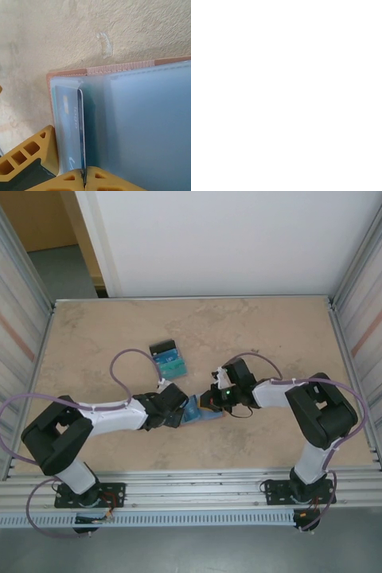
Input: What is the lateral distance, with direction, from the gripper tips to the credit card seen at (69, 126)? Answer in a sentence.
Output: To be in line with the credit card seen at (69, 126), the fingertips should slide 1.2 cm left.
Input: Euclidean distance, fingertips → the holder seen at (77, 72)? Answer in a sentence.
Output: The straight-line distance between the gripper tips and the holder seen at (77, 72) is 6.5 cm.
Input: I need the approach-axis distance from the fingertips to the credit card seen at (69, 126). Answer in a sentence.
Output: Moving straight along its axis, the tool tip reaches the level of the credit card seen at (69, 126) after 4.0 cm.
